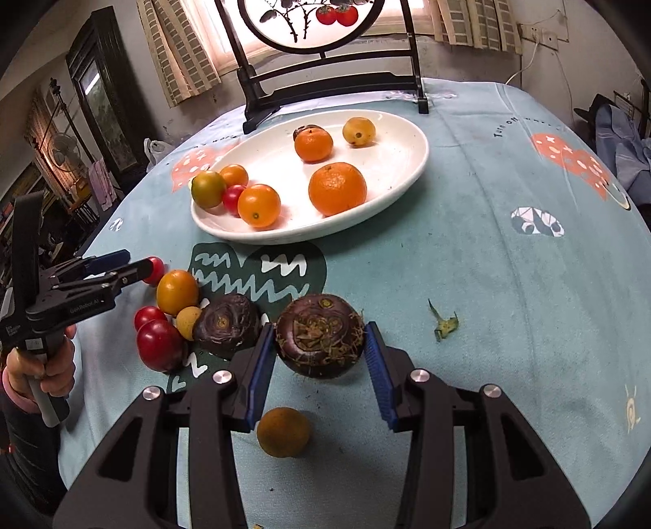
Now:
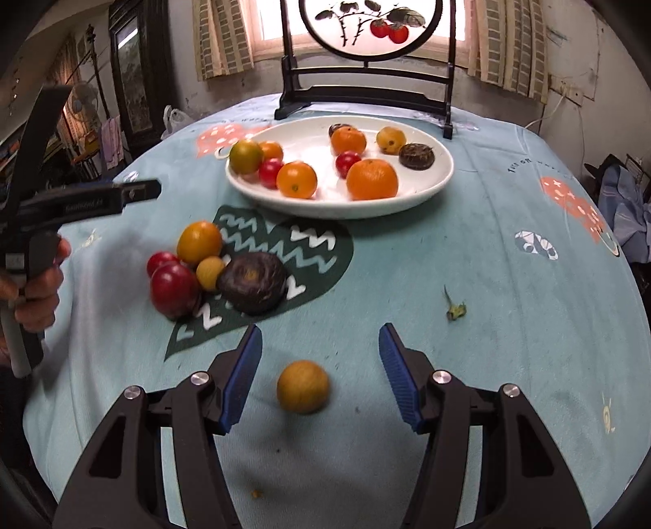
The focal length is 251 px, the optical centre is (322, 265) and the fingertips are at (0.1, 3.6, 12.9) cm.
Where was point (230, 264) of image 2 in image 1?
[203, 313]
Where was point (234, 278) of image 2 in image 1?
[207, 329]
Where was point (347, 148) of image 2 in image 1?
[312, 153]
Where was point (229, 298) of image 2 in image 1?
[206, 348]
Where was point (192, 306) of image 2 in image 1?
[180, 357]
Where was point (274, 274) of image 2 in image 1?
[243, 318]
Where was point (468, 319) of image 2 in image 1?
[463, 331]
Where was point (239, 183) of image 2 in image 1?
[203, 221]
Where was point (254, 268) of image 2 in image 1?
[224, 315]
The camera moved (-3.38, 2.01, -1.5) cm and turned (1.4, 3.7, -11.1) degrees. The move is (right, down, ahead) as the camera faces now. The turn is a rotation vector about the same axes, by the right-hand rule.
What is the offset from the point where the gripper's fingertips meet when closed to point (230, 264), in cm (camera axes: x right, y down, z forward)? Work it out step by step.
In image 1: (203, 313)
Lens distortion: too large to triangulate
Depth by eye ≈ 16.5 cm
Right of the camera ≈ -6.3 cm
Down from the camera ≈ -0.1 cm
Offset = (right, down, depth) − fingertips = (-6.3, -0.1, 16.5) − (0.1, 3.6, 12.9) = (-6.4, -3.7, 3.6) cm
Between the fingers? no
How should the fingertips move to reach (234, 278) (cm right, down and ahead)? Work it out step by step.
In image 1: (207, 329)
Lens distortion: too large to triangulate
Depth by eye ≈ 15.7 cm
Right of the camera ≈ -5.7 cm
Down from the camera ≈ 0.9 cm
Offset = (right, down, depth) − fingertips = (-5.7, 0.9, 15.7) − (0.1, 3.6, 12.9) = (-5.8, -2.7, 2.8) cm
Between the fingers? no
